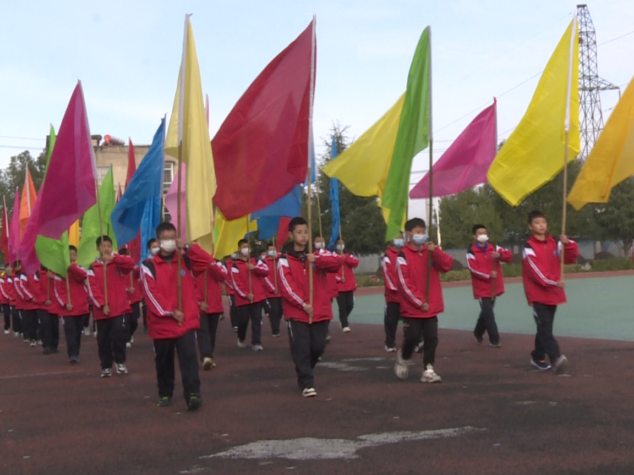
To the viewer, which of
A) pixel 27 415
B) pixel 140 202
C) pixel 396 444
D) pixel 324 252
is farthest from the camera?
pixel 140 202

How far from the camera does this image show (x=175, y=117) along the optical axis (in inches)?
380

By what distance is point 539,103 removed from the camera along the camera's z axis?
10.2 metres

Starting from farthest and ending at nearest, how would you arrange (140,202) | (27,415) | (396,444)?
(140,202) → (27,415) → (396,444)

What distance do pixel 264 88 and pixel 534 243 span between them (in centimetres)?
350

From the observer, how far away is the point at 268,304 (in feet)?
53.6

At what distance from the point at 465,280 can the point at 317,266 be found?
33.3 metres

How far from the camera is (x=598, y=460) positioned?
533 cm

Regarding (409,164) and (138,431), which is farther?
(409,164)

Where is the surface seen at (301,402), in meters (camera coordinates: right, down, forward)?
(-0.15, 1.57, 8.46)

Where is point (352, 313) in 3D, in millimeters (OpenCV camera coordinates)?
(939, 2014, 23388)

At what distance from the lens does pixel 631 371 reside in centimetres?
905

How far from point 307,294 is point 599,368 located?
3.26 m

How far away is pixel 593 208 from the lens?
54152 mm

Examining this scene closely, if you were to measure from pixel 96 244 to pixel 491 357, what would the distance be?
671 centimetres

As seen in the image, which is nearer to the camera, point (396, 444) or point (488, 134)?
point (396, 444)

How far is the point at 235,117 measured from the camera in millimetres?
9834

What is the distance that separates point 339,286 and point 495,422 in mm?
9774

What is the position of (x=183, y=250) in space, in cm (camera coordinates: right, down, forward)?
(-127, 12, 846)

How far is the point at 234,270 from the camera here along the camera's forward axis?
1581cm

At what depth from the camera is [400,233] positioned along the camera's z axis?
9669 millimetres

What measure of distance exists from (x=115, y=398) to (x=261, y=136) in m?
3.24

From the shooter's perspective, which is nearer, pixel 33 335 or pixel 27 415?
pixel 27 415
